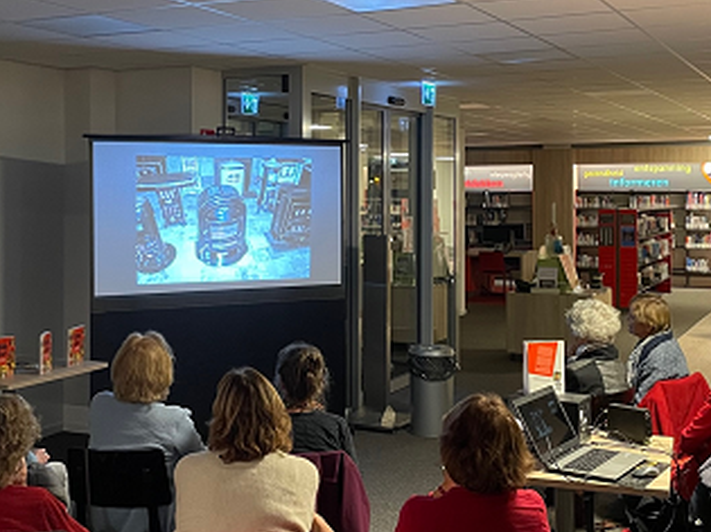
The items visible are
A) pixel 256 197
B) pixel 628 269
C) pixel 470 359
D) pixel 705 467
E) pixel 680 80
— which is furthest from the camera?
pixel 628 269

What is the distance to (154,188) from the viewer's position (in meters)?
6.92

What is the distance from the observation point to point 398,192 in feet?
29.9

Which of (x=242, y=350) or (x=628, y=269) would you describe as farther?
(x=628, y=269)

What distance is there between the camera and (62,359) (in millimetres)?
7122

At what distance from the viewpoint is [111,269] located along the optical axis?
6806mm

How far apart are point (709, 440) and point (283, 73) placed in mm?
4571

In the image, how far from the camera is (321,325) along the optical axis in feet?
25.1

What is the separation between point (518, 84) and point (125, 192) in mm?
4062

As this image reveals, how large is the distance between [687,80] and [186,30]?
4.88 metres

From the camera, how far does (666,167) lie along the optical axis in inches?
811

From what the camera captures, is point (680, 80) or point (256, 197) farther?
point (680, 80)

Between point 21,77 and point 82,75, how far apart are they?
52 centimetres

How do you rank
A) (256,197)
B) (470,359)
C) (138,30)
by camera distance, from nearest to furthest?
1. (138,30)
2. (256,197)
3. (470,359)

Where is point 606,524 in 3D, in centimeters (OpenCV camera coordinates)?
(137, 141, 552)

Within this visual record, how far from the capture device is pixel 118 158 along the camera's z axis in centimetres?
677

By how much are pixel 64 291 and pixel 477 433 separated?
228 inches

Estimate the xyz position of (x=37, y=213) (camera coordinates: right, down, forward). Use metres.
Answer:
(-2.49, -0.42, 7.62)

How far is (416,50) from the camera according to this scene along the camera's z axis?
274 inches

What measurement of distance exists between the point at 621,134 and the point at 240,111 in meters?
9.88

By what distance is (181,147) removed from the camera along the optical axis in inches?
275

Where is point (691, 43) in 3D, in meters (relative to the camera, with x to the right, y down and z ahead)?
(2.27, -1.50, 6.60)

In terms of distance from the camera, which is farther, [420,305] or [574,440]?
[420,305]
